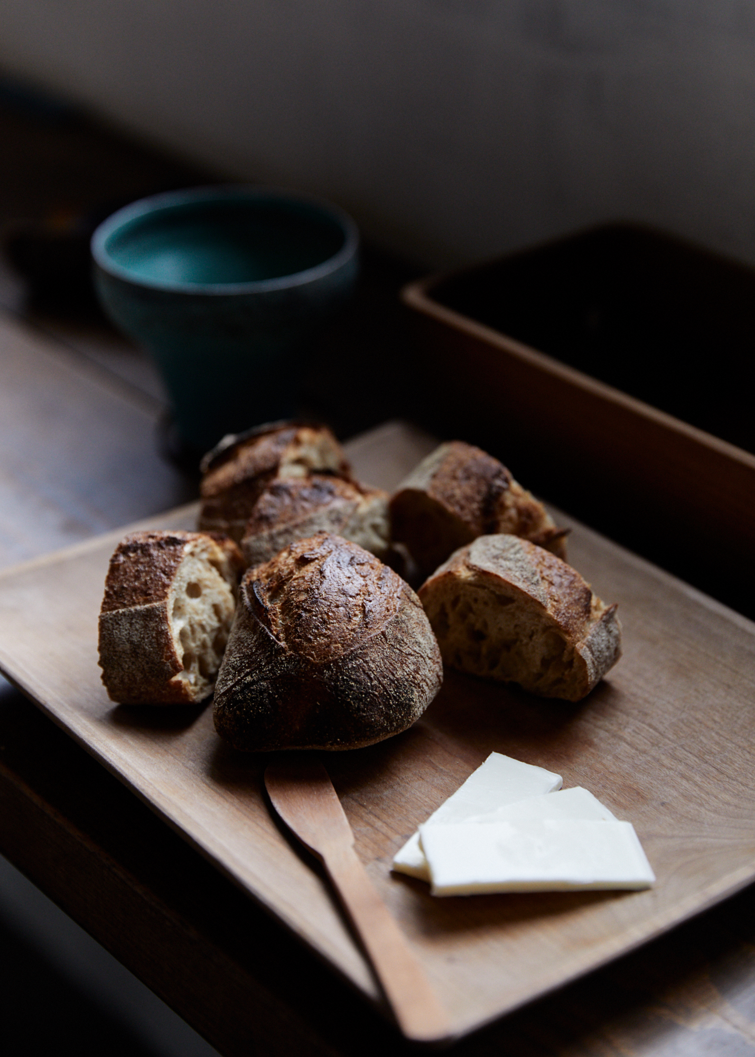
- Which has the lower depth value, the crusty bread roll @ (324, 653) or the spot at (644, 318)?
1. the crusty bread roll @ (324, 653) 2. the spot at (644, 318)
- 1
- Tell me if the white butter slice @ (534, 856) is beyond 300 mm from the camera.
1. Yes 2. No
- 1
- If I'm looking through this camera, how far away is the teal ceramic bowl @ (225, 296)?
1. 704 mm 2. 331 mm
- 1
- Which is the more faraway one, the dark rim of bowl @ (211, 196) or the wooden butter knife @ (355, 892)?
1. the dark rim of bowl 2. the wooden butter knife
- 1
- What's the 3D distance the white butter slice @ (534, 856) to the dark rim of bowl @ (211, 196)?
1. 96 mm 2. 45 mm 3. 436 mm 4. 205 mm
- 3
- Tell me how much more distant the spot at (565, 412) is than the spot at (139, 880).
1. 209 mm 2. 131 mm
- 2
